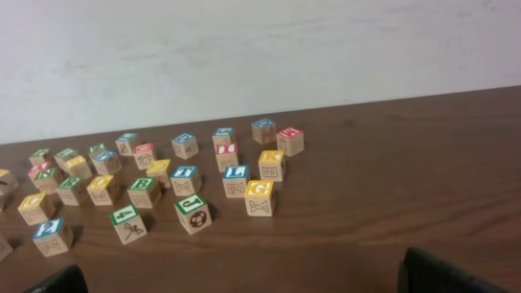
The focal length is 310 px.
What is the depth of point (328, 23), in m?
0.50
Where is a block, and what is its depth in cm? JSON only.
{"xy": [192, 207], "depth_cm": 34.7}
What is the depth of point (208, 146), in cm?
53.1
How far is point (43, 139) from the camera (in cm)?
69.6
